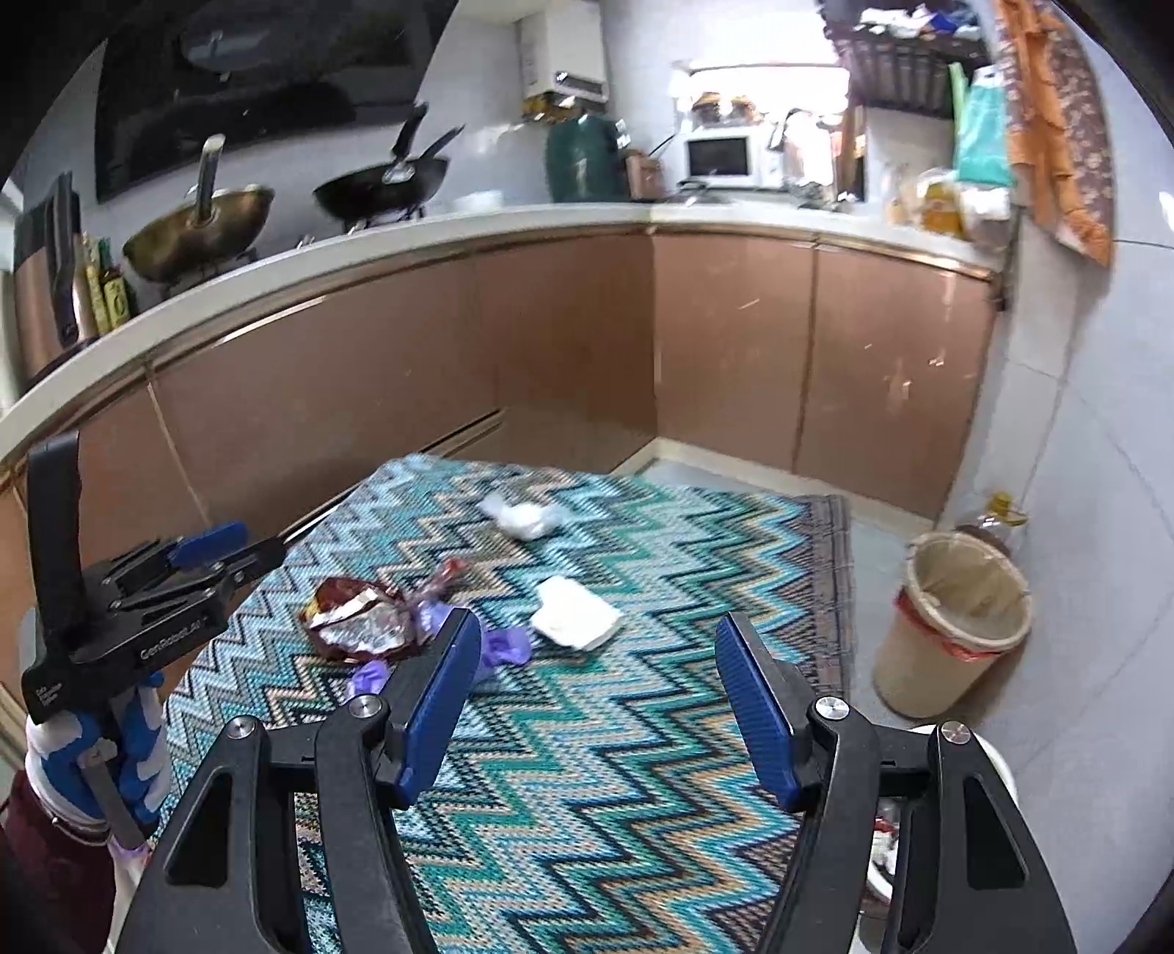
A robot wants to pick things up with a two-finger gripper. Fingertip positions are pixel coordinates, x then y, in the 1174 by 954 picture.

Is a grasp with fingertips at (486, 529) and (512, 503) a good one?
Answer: Yes

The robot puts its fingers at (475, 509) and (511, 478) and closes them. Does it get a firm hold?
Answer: No

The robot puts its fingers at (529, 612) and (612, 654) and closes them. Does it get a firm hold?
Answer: Yes

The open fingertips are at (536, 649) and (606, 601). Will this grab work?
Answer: Yes

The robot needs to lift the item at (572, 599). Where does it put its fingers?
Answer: [[532, 648], [599, 594]]

